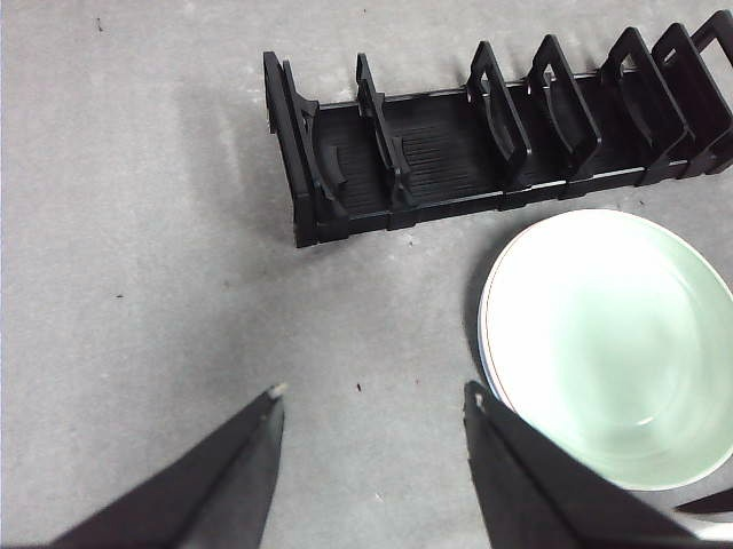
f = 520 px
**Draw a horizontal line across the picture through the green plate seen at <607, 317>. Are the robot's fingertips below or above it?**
below

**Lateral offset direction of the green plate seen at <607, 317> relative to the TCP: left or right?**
right

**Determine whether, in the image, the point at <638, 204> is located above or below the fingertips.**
above

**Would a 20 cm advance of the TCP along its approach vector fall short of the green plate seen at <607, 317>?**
yep

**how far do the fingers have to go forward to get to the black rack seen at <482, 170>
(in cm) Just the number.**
33.8

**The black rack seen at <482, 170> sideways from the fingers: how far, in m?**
right 0.090

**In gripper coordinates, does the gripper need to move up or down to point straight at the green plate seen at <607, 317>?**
down

